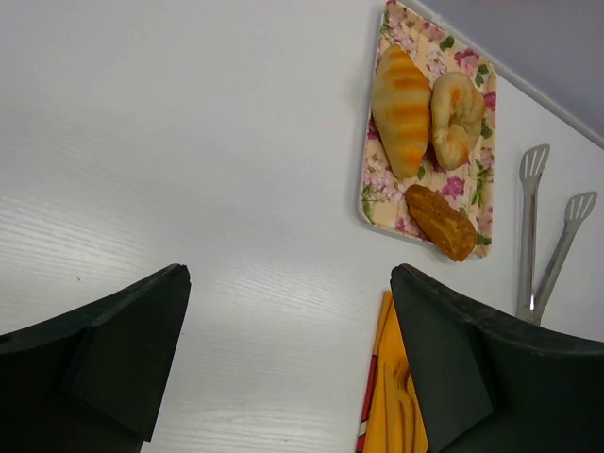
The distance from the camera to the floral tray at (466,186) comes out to 19.2 inches.
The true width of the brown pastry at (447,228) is 1.6 inches.
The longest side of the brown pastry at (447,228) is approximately 3.9 inches.
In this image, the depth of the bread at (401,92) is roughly 15.3 inches.
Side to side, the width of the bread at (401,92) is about 2.4 inches.
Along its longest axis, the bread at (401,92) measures 5.7 inches.
